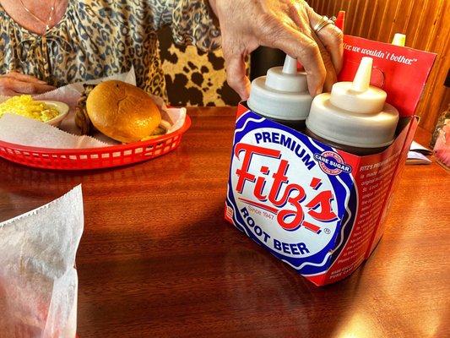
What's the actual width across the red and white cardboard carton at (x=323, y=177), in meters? 0.15 meters.
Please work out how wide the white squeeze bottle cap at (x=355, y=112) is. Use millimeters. 69 millimeters.
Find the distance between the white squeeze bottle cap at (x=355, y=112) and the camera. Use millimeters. 437 millimeters.
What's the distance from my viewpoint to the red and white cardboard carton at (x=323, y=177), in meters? 0.46 meters.
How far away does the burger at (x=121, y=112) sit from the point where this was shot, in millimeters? 699 millimeters.
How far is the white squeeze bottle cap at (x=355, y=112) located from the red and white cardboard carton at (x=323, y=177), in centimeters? 6 centimeters.
